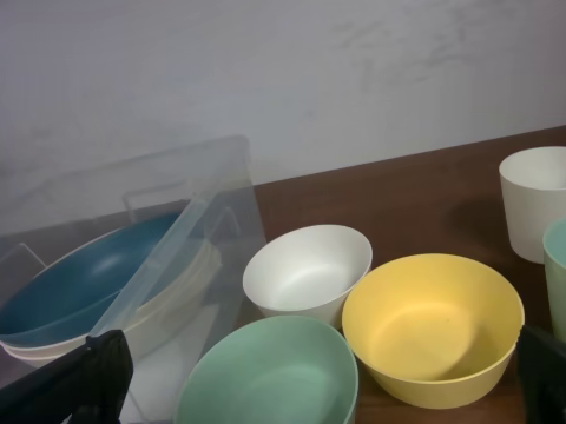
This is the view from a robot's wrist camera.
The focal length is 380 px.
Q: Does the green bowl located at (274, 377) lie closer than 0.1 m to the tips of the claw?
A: No
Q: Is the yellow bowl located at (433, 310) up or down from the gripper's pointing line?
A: Down
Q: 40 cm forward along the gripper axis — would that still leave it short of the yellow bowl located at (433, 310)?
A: No
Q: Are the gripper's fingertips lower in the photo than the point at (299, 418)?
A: No
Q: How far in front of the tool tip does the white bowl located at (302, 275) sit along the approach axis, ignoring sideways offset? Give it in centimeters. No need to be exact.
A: Roughly 27 cm
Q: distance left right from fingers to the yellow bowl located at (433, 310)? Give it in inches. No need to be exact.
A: Right by 4 in
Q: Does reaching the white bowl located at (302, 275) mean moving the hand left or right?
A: Left
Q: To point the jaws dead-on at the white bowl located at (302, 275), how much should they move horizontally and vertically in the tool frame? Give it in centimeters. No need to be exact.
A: Left by 1 cm / down by 16 cm
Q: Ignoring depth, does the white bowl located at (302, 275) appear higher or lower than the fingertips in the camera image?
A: Higher
